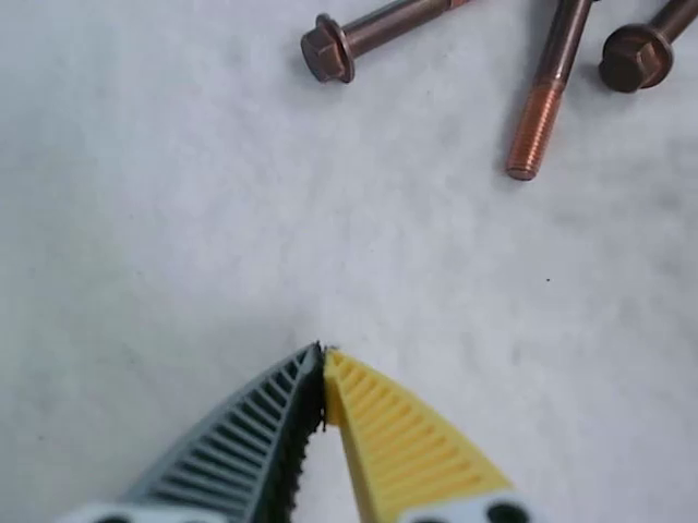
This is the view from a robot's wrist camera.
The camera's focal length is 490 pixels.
Could you estimate how far the spot at x=666, y=213 is from the camera? about 5.7 inches
Give me the range from the camera to the spot at x=497, y=82. about 6.1 inches
Does the spot at x=587, y=179 fall at a range of less than 14 inches from the camera? Reply YES or NO. YES
Q: distance between the spot at x=361, y=84 and the spot at x=587, y=179? about 3.0 inches
Report the depth value at the spot at x=370, y=229. about 5.8 inches
From the camera, how far is the spot at x=517, y=397? about 5.5 inches
distance from the spot at x=666, y=213 to the spot at x=231, y=312? about 5.1 inches
Less than 15 inches from the camera: is that where the spot at x=361, y=84 is? Reply YES or NO. YES
